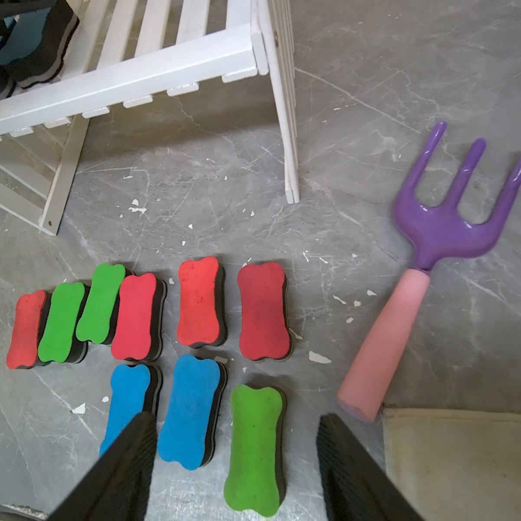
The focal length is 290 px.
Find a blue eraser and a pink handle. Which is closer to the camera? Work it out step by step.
Blue eraser: pixel (185, 438), depth: about 21.3 cm
Pink handle: pixel (365, 384), depth: about 19.0 cm
Comparison: 19.0 < 21.3
Closer: pink handle
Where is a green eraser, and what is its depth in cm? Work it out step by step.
Pixel: (255, 485)
Endpoints: (231, 449), (281, 452)
Span in pixels = sqrt((281 - 231)^2 + (452 - 449)^2) = 50 px
Physical span: about 3.4 cm
Distance = focal length * physical span / span in pixels = 290 * 3.4 / 50 = 19.7 cm
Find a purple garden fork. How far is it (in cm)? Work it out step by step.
Pixel: (443, 235)
Endpoints: (355, 417), (484, 140)
Span in pixels = sqrt((484 - 355)^2 + (417 - 140)^2) = 306 px
Physical span: about 21.3 cm
Distance = focal length * physical span / span in pixels = 290 * 21.3 / 306 = 20.2 cm
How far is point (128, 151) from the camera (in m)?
0.364
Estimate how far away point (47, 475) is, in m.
0.251
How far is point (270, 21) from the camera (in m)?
0.143
